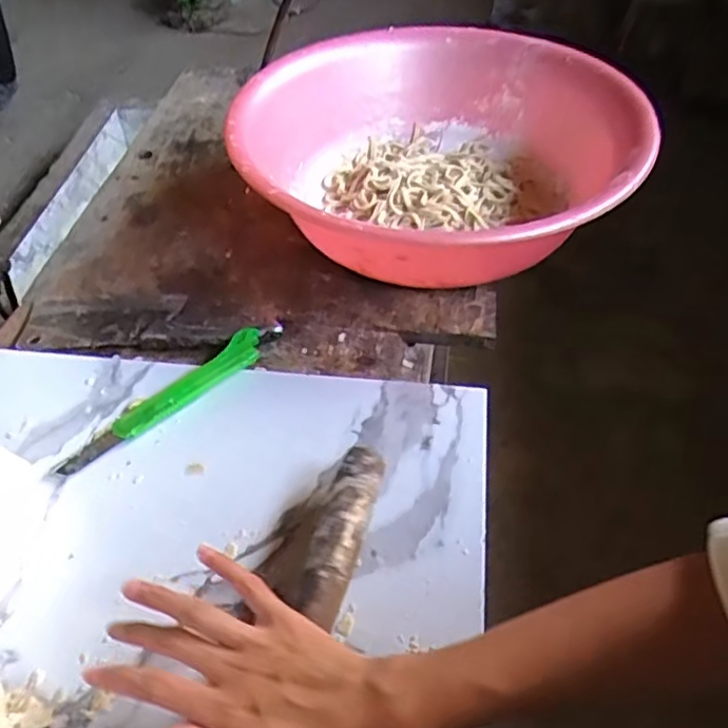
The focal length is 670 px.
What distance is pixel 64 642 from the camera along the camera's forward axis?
42.6 cm

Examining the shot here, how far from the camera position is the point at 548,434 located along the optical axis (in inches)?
55.17

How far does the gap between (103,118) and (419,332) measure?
2.02 m

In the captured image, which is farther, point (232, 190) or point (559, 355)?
point (559, 355)

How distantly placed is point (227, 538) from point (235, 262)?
0.32 m

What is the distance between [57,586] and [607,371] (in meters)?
1.64

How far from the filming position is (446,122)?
832 millimetres

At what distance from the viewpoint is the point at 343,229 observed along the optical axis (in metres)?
0.54

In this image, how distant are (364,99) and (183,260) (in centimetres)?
29.2

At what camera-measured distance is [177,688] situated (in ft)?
1.13

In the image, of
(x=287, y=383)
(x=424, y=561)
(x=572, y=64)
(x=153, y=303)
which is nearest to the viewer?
(x=424, y=561)

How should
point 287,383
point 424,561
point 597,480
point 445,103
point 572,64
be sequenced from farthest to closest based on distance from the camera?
point 597,480 > point 445,103 > point 572,64 > point 287,383 > point 424,561

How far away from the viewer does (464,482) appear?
0.50 metres

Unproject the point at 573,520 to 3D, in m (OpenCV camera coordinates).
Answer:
(0.445, 0.333, 1.417)

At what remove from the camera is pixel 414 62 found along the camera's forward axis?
2.602 ft

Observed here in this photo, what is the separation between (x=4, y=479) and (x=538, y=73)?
0.68 meters

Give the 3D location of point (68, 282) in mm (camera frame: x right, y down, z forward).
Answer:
(-303, -84, 682)

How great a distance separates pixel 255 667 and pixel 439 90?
0.68m

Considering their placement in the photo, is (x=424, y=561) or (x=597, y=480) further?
(x=597, y=480)

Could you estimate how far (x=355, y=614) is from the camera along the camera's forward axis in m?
0.43

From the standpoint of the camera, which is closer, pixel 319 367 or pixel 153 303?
pixel 319 367

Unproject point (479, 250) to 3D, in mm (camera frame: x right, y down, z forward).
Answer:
(93, -91, 537)

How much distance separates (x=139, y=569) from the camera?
459 millimetres
